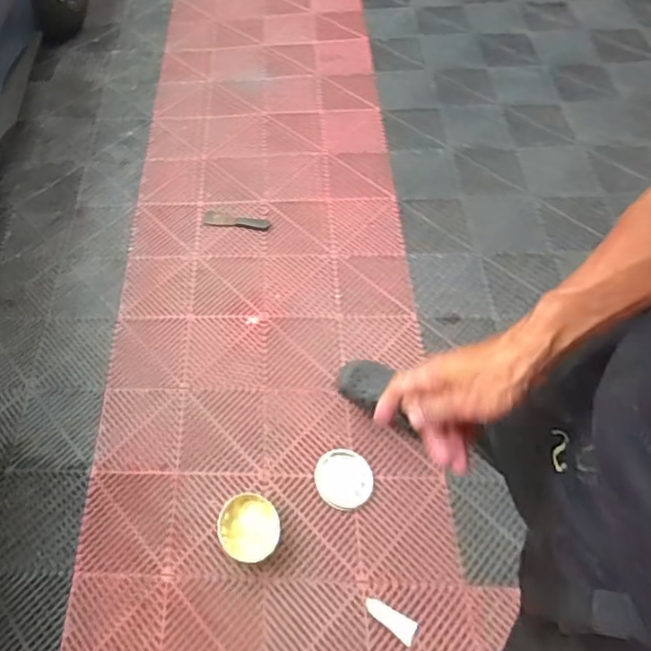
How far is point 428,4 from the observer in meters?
2.32

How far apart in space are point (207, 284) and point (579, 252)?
3.434 ft

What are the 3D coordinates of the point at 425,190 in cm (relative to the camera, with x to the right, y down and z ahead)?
(30.5, -43.5, 182.4)

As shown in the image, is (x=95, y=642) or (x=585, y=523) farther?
(x=95, y=642)

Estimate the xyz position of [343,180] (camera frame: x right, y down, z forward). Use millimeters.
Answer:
(54, -470, 1809)

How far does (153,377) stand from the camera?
1452 mm

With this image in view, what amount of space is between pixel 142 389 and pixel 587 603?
1.10m

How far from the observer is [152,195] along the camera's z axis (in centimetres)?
174.3

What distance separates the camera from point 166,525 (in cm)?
131.4

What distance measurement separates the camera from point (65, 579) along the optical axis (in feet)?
4.12

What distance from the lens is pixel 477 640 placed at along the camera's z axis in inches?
51.39

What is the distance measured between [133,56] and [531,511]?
6.975ft

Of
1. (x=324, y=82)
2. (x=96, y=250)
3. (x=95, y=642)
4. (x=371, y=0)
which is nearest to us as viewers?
(x=95, y=642)

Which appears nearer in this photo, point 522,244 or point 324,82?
point 522,244

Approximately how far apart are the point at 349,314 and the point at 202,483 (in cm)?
57.0

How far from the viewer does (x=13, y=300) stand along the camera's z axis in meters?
1.55

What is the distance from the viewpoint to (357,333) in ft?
5.16

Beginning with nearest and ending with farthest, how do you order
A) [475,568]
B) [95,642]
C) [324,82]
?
[95,642], [475,568], [324,82]

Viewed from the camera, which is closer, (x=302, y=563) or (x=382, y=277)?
(x=302, y=563)

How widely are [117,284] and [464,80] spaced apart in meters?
1.45

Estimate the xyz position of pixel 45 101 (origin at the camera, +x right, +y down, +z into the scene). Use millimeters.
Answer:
(-1046, -835, 1912)

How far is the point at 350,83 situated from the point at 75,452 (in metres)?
1.55

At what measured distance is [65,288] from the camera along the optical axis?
157.4 centimetres
